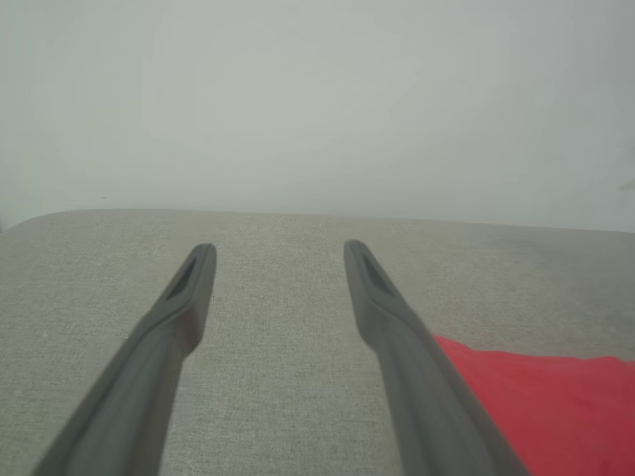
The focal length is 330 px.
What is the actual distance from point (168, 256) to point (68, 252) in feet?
0.40

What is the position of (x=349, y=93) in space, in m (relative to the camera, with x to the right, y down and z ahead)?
(0.057, -0.260, 0.577)

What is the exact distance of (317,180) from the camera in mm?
656

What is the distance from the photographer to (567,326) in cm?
32.0

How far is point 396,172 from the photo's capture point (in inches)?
25.99

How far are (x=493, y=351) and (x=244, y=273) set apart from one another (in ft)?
0.80

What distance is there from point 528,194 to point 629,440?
1.939ft

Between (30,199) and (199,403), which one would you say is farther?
(30,199)

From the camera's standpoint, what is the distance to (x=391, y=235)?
454mm

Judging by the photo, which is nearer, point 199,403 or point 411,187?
point 199,403

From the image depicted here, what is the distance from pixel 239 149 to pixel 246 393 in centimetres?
48.3

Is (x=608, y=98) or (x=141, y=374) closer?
(x=141, y=374)

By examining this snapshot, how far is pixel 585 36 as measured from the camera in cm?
55.8

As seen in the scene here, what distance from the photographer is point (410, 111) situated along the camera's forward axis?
0.60 meters

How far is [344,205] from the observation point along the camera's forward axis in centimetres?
68.9

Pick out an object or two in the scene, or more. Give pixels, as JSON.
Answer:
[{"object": "garment", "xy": [575, 410]}]

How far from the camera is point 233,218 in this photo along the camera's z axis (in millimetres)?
476

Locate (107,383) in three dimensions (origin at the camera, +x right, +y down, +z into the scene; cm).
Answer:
(-4.0, 2.8, 5.9)
